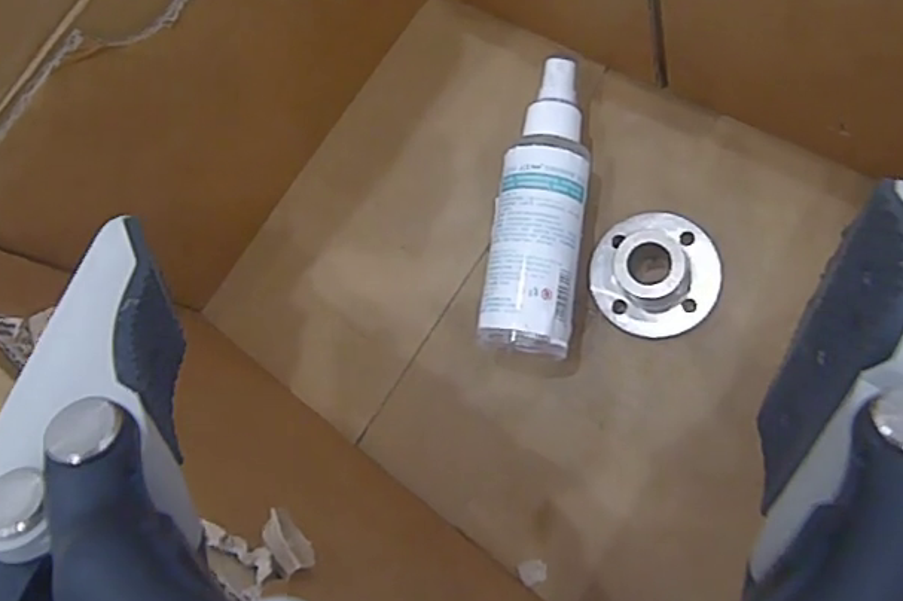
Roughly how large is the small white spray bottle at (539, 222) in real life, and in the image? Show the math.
Actual span ≈ 13.8 cm
Edges: (521, 352), (563, 57)
Apparent span = sqrt((563 - 521)^2 + (352 - 57)^2) = 298 px
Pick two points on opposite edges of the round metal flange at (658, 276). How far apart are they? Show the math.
Actual span ≈ 5.8 cm
Edges: (588, 276), (722, 276)
Apparent span = 722 - 588 = 134 px
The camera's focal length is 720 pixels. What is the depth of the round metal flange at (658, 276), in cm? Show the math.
Distance = focal length * actual span / apparent span = 720 * 5.8 / 134 = 31.2 cm
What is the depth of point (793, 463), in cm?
8.6
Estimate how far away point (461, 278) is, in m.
0.342
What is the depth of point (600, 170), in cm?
34.1
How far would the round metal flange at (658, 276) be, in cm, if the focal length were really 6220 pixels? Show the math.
Distance = focal length * actual span / apparent span = 6220 * 5.8 / 134 = 269.2 cm
